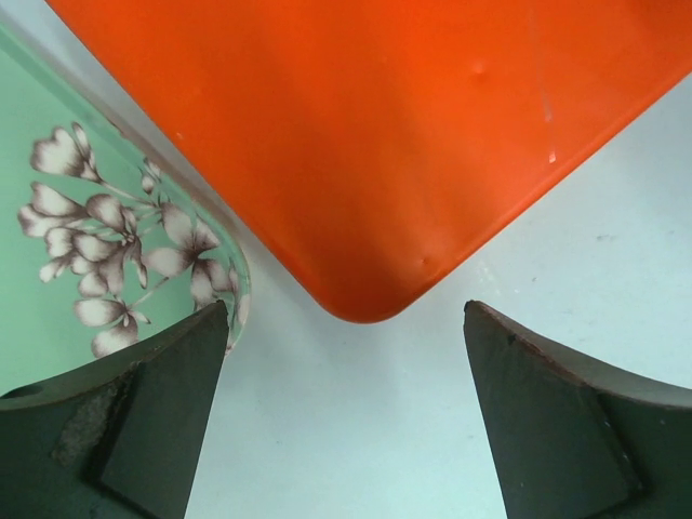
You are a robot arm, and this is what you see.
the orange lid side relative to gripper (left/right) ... Right.
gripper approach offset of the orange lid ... 44 mm.
